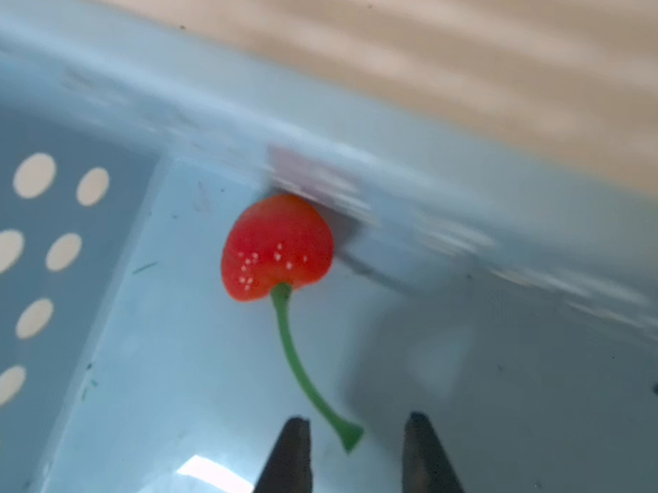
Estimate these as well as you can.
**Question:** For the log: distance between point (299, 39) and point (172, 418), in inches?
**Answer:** Roughly 3.9 inches.

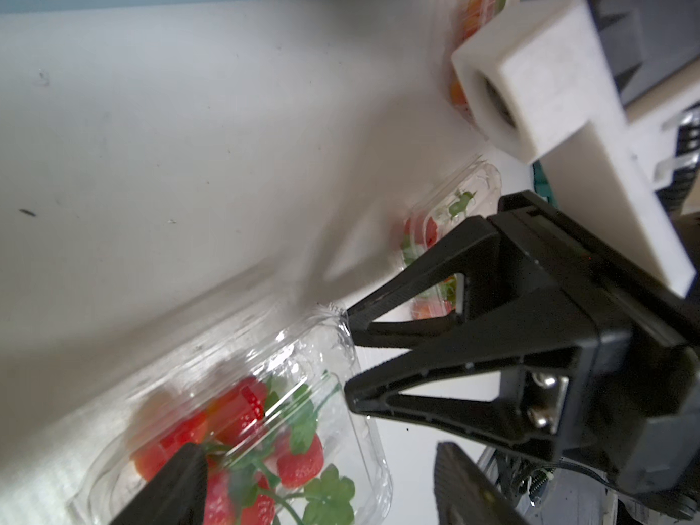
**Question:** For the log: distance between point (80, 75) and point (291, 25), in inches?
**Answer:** Roughly 3.6 inches.

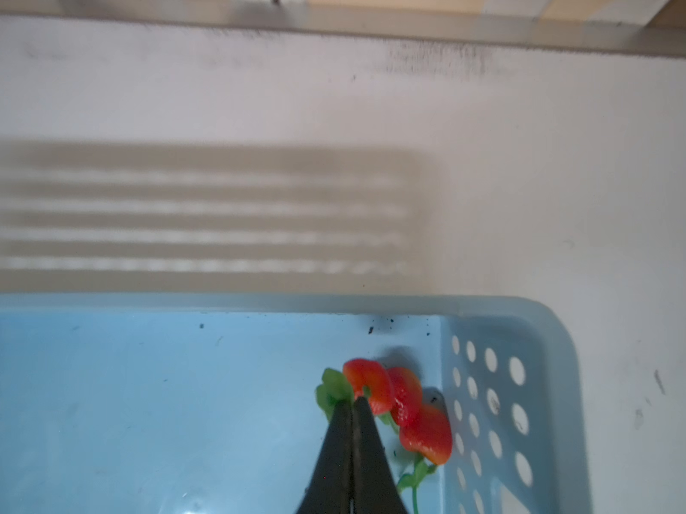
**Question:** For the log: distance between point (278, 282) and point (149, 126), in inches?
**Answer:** Roughly 5.0 inches.

